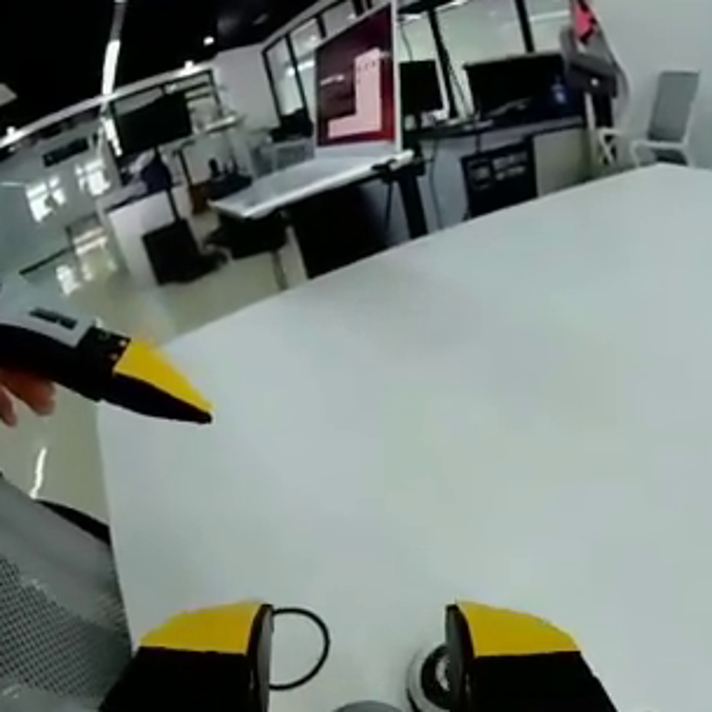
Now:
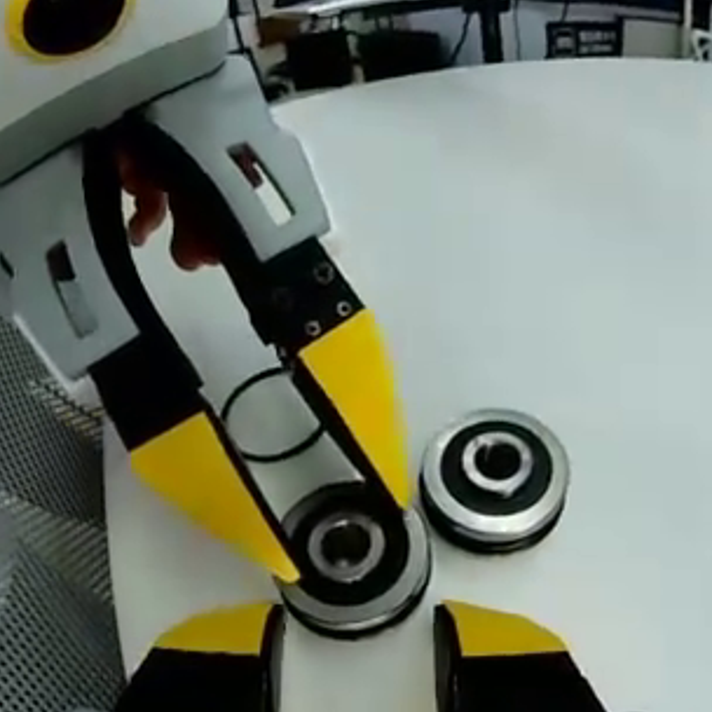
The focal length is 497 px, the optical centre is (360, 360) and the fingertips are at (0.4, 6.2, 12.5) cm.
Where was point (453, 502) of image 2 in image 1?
[432, 706]
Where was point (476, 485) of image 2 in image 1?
[446, 691]
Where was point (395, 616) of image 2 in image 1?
out of view
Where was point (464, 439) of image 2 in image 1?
[435, 657]
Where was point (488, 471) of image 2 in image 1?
[453, 677]
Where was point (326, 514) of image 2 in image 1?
out of view
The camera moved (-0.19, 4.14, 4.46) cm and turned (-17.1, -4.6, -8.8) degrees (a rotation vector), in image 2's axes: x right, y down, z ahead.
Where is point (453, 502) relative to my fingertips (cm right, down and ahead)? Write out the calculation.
Match in image 1: (432, 706)
Lens distortion: significant, but it mostly cancels in the depth
Corrected for the turn = (432, 706) rotated by (17.1, 4.6, 8.8) degrees = (424, 530)
Disparity in x = 424 − 453 = -29 px
Pixels from centre = 424 − 360 = 64 px
Depth = (focal length × move right − pixels from centre × move ahead) ÷ disparity = (497 × (-0.19) − 64 × 4.46) ÷ (-29) = (-94.43 − 285.44) ÷ (-29) = -379.87 ÷ (-29) = 13.1 cm
Right of the camera ≈ 2.5 cm
Down from the camera ≈ 3.9 cm
From the fingertips = (right, down, depth) − fingertips = (2.5, 3.9, 13.1) − (0.4, 6.2, 12.5) = (2.1, -2.3, 0.6) cm
If I closed now, would that point be between the fingertips? no
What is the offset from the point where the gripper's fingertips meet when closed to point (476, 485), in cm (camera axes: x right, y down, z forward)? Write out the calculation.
Match in image 1: (446, 691)
Lens distortion: too large to triangulate
Depth ≈ 13.1 cm
Right of the camera ≈ 3.2 cm
Down from the camera ≈ 3.5 cm
From the fingertips = (right, down, depth) − fingertips = (3.2, 3.5, 13.1) − (0.4, 6.2, 12.5) = (2.8, -2.7, 0.6) cm
If I closed now, would that point be between the fingertips? no
